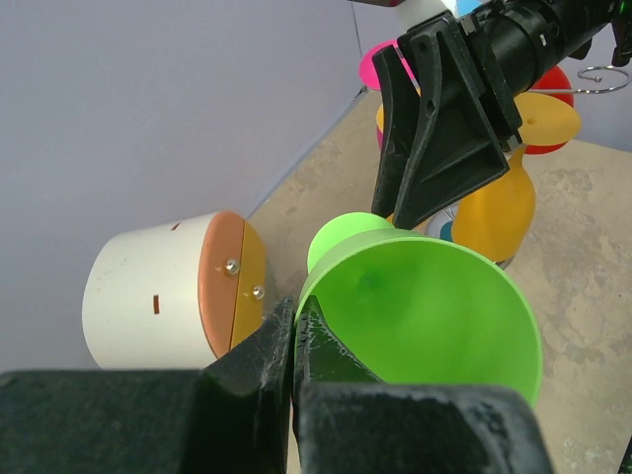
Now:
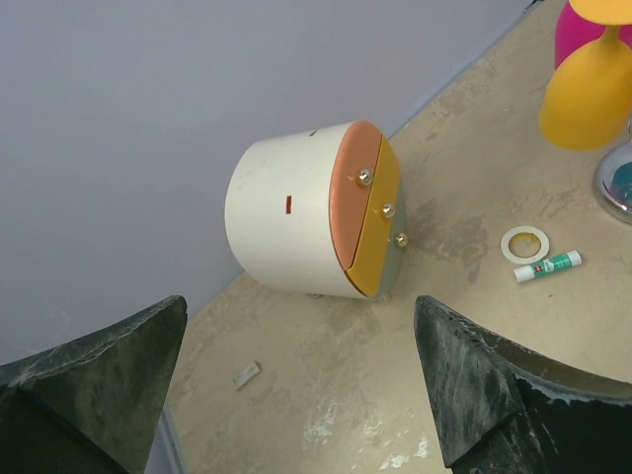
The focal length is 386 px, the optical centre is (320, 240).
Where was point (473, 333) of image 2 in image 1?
on the gripper
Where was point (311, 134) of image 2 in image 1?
[173, 228]
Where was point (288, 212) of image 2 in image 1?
[157, 312]
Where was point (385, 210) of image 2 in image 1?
[255, 293]
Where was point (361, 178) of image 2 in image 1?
[229, 268]
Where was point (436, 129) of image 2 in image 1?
[295, 203]
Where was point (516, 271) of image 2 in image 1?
hidden
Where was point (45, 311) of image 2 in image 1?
out of view
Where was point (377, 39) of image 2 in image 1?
[231, 127]
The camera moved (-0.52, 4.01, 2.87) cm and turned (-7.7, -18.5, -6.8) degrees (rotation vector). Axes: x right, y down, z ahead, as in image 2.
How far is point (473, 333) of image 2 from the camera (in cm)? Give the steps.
Same point in image 1: it moves with the camera, so can't triangulate
Depth ≈ 10.4 cm
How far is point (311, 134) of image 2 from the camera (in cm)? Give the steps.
Same point in image 1: (173, 228)
Lens distortion: small
With the camera's turn undone = (173, 228) rotated by (7.7, 18.5, 6.8) degrees = (308, 168)
Shift in y = 168 - 134 = 34 px
Pixels from centre = 168 - 240 = -72 px
Depth = (focal length · move down - pixels from centre · move ahead) / shift = (386 · 4.01 - (-72) · 2.87) / 34 = (1547.86 - (-206.64)) / 34 = 1754.5 / 34 = 51.6 cm
